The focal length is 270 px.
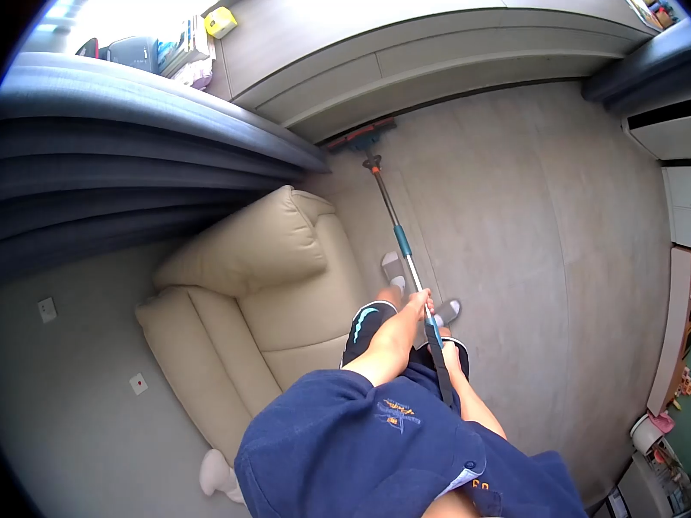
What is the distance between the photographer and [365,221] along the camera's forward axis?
138.5 cm

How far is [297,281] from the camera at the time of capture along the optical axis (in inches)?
43.94

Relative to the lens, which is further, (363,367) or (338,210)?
(338,210)

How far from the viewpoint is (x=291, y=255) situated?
3.306 feet

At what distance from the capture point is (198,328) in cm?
118.0

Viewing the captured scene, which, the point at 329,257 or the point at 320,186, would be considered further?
the point at 320,186

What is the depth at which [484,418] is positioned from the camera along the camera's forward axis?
40.5cm

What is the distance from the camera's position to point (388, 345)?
42.8 cm

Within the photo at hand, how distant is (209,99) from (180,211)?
2.494 ft

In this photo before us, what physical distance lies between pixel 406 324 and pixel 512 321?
47.12 inches

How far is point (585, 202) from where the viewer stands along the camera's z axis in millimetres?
1114

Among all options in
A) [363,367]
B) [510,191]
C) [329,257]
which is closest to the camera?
[363,367]

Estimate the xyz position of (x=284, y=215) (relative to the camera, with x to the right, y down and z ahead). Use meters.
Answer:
(-0.218, -0.155, 0.921)

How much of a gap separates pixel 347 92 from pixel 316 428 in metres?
1.011

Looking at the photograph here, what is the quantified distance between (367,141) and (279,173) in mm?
466

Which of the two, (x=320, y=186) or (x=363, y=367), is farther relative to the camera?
(x=320, y=186)

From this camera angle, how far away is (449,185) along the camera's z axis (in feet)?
4.271

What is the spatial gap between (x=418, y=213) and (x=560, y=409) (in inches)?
80.85

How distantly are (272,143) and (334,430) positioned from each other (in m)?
0.864

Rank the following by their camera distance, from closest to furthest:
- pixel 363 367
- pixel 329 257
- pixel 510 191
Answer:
pixel 363 367 < pixel 329 257 < pixel 510 191

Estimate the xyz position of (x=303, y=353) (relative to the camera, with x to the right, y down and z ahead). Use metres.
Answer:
(-0.218, 0.474, 1.278)

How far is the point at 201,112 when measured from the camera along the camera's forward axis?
49.6cm

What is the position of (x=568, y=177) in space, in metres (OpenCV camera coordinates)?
(1.323, -0.514, 1.116)
